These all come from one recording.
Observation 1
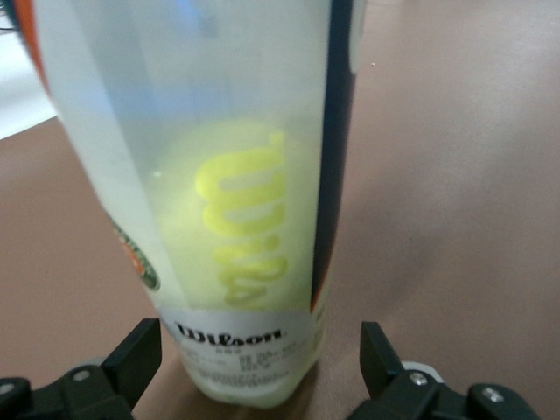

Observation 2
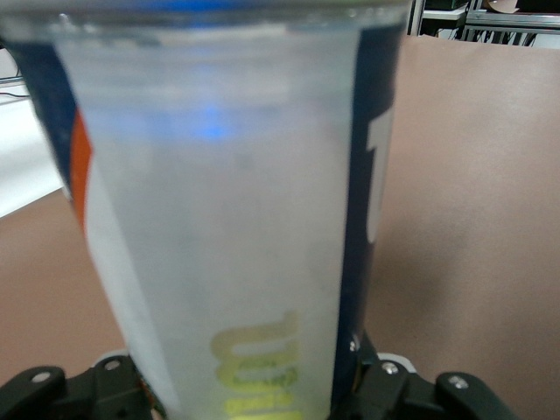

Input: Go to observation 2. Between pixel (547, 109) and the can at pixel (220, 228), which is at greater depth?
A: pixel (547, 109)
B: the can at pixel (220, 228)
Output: A
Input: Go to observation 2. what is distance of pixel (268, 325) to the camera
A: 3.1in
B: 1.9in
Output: A
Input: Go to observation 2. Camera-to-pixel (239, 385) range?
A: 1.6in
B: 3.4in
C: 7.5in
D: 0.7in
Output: B
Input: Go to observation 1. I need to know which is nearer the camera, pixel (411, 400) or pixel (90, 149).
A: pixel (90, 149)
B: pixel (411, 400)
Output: A
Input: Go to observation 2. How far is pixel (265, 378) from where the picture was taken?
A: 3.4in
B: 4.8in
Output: A
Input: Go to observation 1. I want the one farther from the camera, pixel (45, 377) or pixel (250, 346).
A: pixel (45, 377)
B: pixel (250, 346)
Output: A
